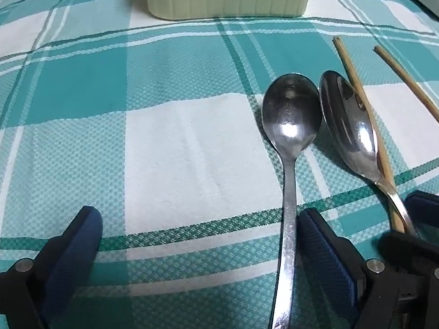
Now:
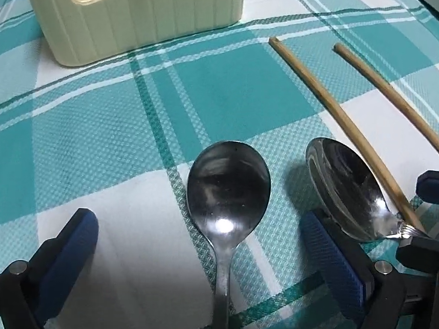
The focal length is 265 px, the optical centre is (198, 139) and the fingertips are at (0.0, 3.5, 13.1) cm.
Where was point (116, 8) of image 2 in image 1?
out of view
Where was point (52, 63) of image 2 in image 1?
[145, 14]
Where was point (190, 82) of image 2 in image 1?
[266, 45]
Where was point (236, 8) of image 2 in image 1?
[302, 4]
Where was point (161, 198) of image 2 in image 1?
[242, 111]
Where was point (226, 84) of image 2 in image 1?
[293, 53]
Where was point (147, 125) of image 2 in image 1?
[233, 65]
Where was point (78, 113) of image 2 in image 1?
[173, 48]
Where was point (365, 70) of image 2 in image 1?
[397, 68]
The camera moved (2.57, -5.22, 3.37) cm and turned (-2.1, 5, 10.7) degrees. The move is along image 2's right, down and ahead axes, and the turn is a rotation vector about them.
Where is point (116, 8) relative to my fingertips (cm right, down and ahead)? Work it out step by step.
Match in image 1: out of view, so can't triangulate
Depth by eye ≈ 15.0 cm
Right of the camera ≈ -5.3 cm
Down from the camera ≈ -8.4 cm
Offset = (right, down, depth) − fingertips = (-5.3, -8.4, 15.0) − (0.0, 3.5, 13.1) = (-5.3, -11.9, 1.9) cm
Would the fingertips close on that exact spot? no
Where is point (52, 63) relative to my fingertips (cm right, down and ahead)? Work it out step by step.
Match in image 1: (145, 14)
Lens distortion: noticeable, but triangulation still works here
Without the rotation = (145, 14) rotated by (2.1, -5, -10.7) degrees = (95, 13)
Parallax in y = 13 − 63 = -50 px
Pixels from centre = 13 − 139 = -126 px
Depth = (focal length × move down − pixels from centre × move ahead) ÷ parallax = (265 × (-5.22) − (-126) × 3.37) ÷ (-50) = (-1383.3 − (-424.62)) ÷ (-50) = -958.68 ÷ (-50) = 19.2 cm
Right of the camera ≈ -12.2 cm
Down from the camera ≈ -6.3 cm
Offset = (right, down, depth) − fingertips = (-12.2, -6.3, 19.2) − (0.0, 3.5, 13.1) = (-12.2, -9.8, 6.1) cm
Would the fingertips close on that exact spot? no
